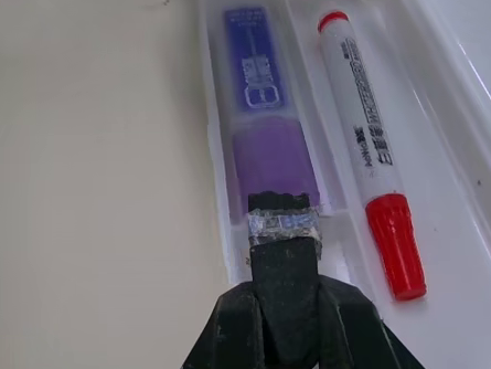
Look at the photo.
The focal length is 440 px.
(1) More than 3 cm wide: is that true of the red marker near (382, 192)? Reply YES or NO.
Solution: NO
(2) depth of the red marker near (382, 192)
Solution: 15 cm
